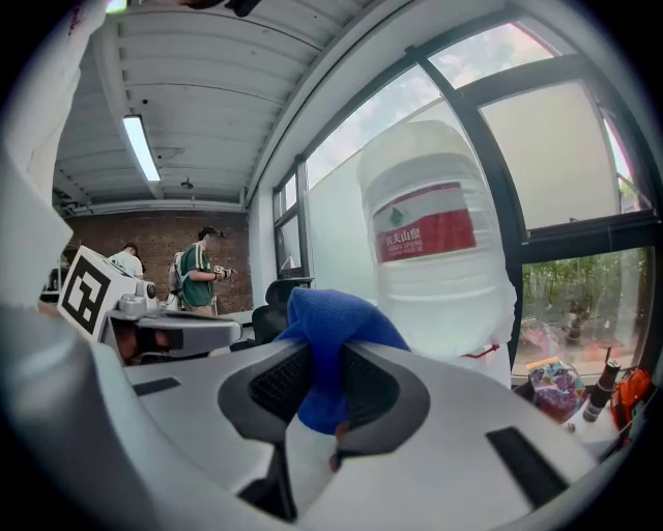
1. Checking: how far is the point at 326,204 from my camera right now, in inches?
Depth: 60 in.
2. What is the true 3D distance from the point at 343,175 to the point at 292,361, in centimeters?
I'd say 151 cm.
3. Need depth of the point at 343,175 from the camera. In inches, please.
52 in.
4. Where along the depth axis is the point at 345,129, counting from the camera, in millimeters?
It's roughly 1250 mm from the lens.
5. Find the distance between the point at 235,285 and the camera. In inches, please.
119 in from the camera.
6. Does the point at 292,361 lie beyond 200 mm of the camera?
no
